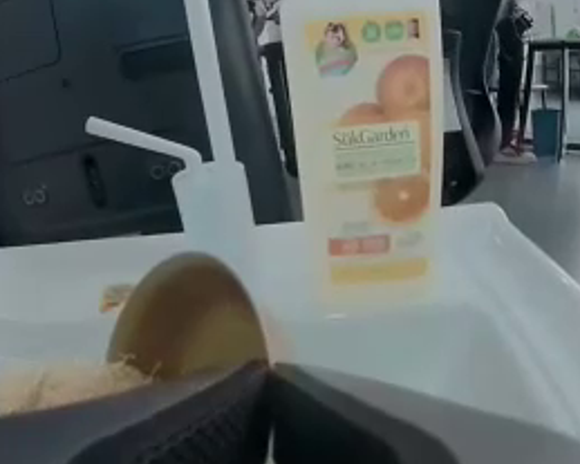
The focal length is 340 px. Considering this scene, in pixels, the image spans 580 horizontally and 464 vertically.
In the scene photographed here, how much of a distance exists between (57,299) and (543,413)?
0.411 meters

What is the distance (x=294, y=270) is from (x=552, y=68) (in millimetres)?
2969

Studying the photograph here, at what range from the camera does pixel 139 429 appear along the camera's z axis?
6.4cm

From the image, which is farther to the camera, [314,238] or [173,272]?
[314,238]

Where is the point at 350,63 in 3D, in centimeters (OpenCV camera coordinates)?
(3.5, -9.6, 17.8)

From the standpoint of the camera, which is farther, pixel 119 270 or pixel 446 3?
pixel 446 3

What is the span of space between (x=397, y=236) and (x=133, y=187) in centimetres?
41.0

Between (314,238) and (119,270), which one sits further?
(119,270)

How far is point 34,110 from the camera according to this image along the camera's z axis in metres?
0.415

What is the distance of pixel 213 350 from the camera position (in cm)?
14.5

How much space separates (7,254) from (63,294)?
0.155 meters

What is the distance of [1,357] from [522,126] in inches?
110.42

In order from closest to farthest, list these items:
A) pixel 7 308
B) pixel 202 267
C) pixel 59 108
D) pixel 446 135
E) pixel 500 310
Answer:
1. pixel 202 267
2. pixel 500 310
3. pixel 7 308
4. pixel 59 108
5. pixel 446 135

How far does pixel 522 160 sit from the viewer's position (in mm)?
1916

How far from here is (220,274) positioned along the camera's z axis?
0.138 metres

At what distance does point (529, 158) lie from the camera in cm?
192.0

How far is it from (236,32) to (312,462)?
531 millimetres

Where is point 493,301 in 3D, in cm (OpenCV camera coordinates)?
(15.0, 5.3, 22.9)

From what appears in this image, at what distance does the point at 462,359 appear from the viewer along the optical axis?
0.237 metres

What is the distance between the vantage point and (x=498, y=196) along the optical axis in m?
1.629

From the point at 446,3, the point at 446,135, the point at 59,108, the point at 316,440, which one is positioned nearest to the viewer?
the point at 316,440

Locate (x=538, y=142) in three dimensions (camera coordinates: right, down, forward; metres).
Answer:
(1.705, -0.582, 1.973)

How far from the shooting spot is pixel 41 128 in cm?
42.8
